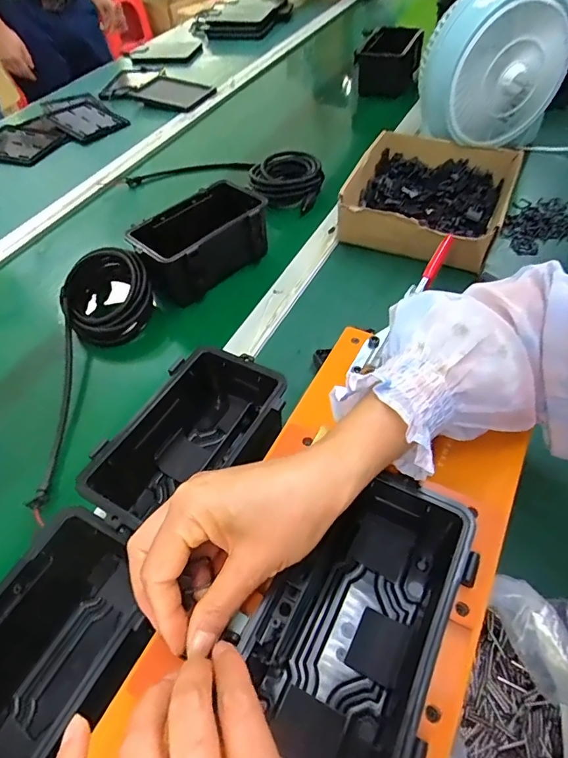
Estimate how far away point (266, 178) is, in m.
0.745
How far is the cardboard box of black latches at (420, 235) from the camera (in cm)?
65.3
